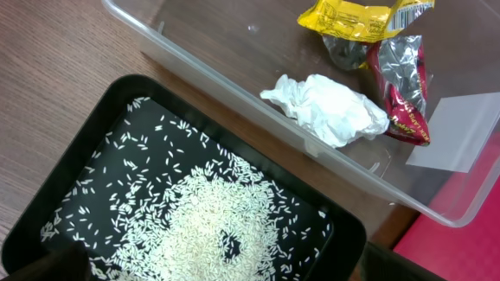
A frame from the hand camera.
For the TCP to aim directly at the yellow wrapper at <344, 20>, the required in-plane correction is 4.2 inches right and 2.8 inches up.
Only counting the approach direction, the black tray at <341, 245> is forward of the fingertip plane by 5.9 inches.
Taken left-right from the claw, the black tray at <341, 245> is located 4.6 inches right.
The lateral offset of the white tissue wad at <335, 112> from the gripper fingertips is 3.9 inches right.
Looking through the camera, the yellow wrapper at <344, 20> is about 9.9 inches away.
